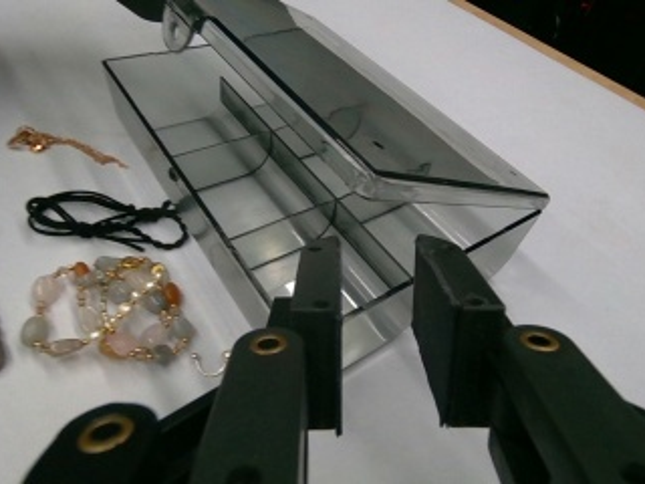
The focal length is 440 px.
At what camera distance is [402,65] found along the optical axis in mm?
356

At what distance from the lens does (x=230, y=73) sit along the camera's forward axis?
25.9 cm

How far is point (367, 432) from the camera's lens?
0.513ft

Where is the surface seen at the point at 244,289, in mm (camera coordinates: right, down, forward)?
(-27, 16, 153)

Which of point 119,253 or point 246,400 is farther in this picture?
point 119,253

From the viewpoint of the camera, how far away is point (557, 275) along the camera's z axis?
0.218m

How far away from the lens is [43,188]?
0.218m

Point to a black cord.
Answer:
(105, 220)

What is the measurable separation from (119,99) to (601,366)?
9.94 inches

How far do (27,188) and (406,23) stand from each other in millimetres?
351

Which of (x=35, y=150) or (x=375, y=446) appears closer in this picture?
(x=375, y=446)

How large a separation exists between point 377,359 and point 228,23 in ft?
0.498

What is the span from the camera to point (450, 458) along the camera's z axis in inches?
6.03

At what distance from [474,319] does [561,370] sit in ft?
0.046

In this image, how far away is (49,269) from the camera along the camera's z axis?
0.617ft

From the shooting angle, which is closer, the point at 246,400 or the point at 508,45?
the point at 246,400

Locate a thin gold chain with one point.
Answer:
[39,144]

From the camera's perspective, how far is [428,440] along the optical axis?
0.157 meters

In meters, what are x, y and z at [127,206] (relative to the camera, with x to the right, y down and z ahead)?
(-0.089, -0.016, 0.206)
